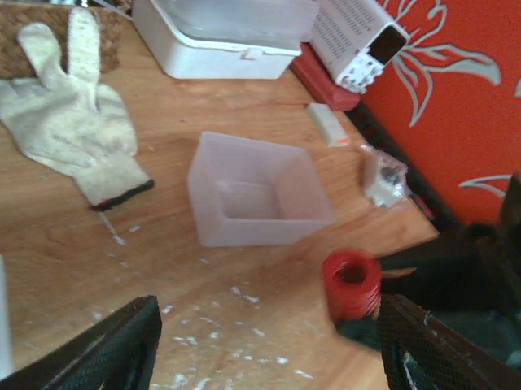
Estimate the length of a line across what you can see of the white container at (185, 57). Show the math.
Physical size ≈ 25.7 cm
Edges: (137, 30), (281, 73)
Size in pixels = √((281 - 137)² + (73 - 30)²) = 150 px
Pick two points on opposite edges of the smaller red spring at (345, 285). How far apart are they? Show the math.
Physical size ≈ 2.9 cm
Edges: (324, 289), (380, 280)
Size in pixels = √((380 - 324)² + (289 - 280)²) = 57 px
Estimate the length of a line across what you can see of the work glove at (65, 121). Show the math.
Physical size ≈ 17.9 cm
Edges: (31, 23), (97, 209)
Size in pixels = √((97 - 31)² + (209 - 23)²) = 197 px
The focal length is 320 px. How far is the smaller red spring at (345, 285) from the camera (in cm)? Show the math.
Distance from the camera = focal length · physical size / size in pixels = 320 · 2.9 / 57 = 16.3 cm
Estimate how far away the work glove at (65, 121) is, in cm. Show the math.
Distance from the camera = focal length · physical size / size in pixels = 320 · 17.9 / 197 = 29.1 cm
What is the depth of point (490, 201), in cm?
62.8
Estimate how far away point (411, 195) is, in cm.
66.5
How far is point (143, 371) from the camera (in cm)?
6.7
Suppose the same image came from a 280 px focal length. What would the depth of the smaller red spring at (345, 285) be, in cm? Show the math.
Distance from the camera = focal length · physical size / size in pixels = 280 · 2.9 / 57 = 14.2 cm
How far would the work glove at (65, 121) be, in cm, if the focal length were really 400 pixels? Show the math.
Distance from the camera = focal length · physical size / size in pixels = 400 · 17.9 / 197 = 36.3 cm
